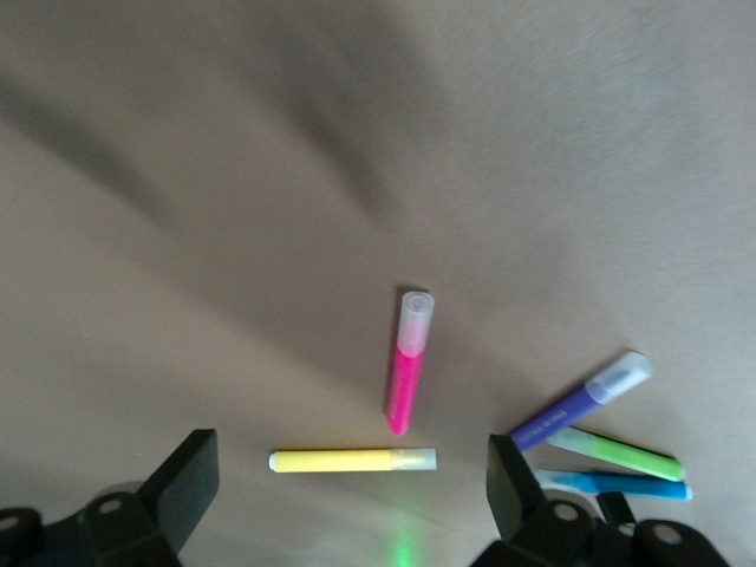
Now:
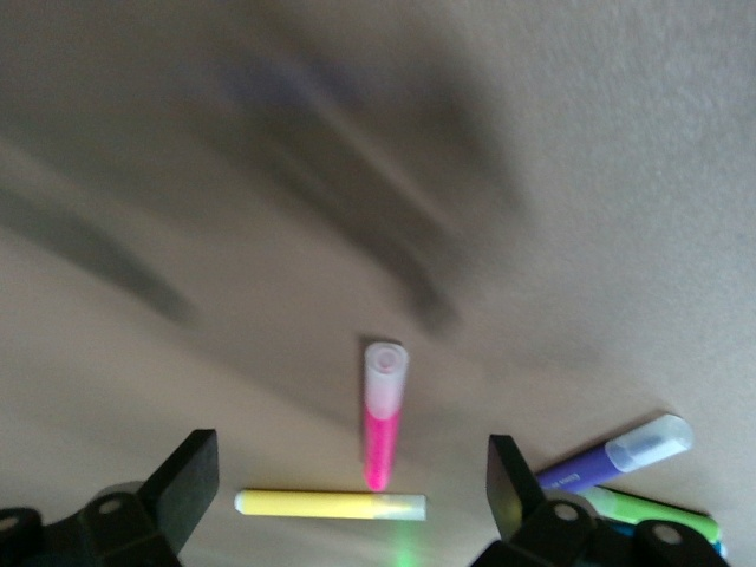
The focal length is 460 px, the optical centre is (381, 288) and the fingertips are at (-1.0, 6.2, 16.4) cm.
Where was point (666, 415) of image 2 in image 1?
[631, 352]
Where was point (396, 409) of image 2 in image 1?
[421, 359]
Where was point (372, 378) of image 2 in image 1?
[405, 329]
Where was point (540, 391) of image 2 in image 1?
[534, 333]
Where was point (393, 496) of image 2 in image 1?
[408, 451]
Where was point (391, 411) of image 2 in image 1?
[416, 361]
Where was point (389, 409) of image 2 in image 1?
[415, 359]
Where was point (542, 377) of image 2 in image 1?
[535, 319]
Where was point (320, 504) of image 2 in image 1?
[345, 460]
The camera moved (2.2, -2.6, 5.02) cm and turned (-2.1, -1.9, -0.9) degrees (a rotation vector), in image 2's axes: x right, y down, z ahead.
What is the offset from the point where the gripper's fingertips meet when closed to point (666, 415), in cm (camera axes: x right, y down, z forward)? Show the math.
Same point in image 1: (631, 352)
Lens distortion: small
Corrected for the turn = (631, 352) rotated by (2.1, 1.9, 0.9) degrees = (649, 340)
Shift in y = 340 - 415 = -75 px
Pixels from centre = 340 - 288 = 52 px
Depth = (focal length × move down - pixels from centre × move ahead) / shift = (460 × (-2.6) - 52 × 5.02) / (-75) = (-1196 - 261.04) / (-75) = -1457.04 / (-75) = 19.4 cm
Right of the camera ≈ 12.2 cm
Down from the camera ≈ 5.4 cm
From the fingertips = (right, down, depth) - fingertips = (12.2, 5.4, 19.4) - (-1.0, 6.2, 16.4) = (13.2, -0.8, 3.0) cm
Is that point where the fingertips would close? no
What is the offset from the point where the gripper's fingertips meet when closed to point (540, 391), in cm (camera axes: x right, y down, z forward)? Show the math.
Same point in image 1: (534, 333)
Lens distortion: small
Corrected for the turn = (534, 333) rotated by (2.1, 1.9, 0.9) degrees = (550, 319)
Shift in y = 319 - 391 = -72 px
Pixels from centre = 319 - 288 = 31 px
Depth = (focal length × move down - pixels from centre × move ahead) / shift = (460 × (-2.6) - 31 × 5.02) / (-72) = (-1196 - 155.62) / (-72) = -1351.62 / (-72) = 18.8 cm
Right of the camera = (x - centre x) × depth / focal length = (540 - 381) × 18.8 / 460 = 6.5 cm
Down from the camera = (y - centre y) × depth / focal length = (391 - 288) × 18.8 / 460 = 4.2 cm
From the fingertips = (right, down, depth) - fingertips = (6.5, 4.2, 18.8) - (-1.0, 6.2, 16.4) = (7.5, -2.0, 2.4) cm
Is that point where the fingertips would close? no
